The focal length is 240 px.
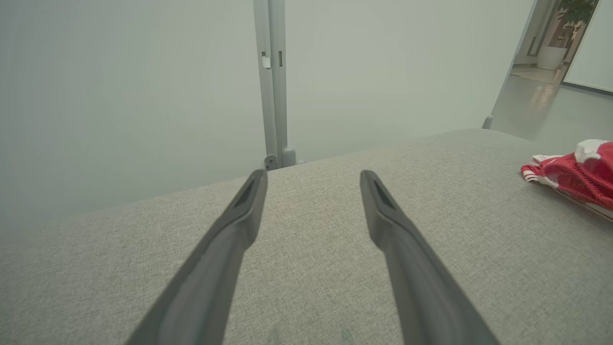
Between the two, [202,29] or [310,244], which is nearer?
[310,244]

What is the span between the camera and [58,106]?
416 mm

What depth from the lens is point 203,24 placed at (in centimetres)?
45.5

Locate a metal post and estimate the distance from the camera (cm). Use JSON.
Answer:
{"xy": [270, 81], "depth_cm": 56.7}

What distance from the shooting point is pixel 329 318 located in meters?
0.166

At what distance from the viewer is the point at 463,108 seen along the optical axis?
3.036 feet

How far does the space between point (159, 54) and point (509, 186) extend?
24.84 inches

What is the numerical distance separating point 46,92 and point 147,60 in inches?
7.31

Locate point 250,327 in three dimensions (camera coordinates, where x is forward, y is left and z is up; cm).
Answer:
(16.0, 3.9, -11.4)

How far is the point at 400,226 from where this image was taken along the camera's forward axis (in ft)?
0.247

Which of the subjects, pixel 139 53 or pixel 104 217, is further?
pixel 139 53

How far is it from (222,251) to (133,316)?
0.165 meters

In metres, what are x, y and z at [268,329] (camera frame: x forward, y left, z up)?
(0.159, 0.027, -0.115)

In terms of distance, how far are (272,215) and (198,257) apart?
19.9cm

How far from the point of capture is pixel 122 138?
48.7cm

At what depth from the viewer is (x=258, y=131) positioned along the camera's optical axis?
610 millimetres

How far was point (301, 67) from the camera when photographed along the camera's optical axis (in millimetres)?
589

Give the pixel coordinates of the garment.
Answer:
[584, 173]

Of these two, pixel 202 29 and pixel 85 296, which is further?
pixel 202 29
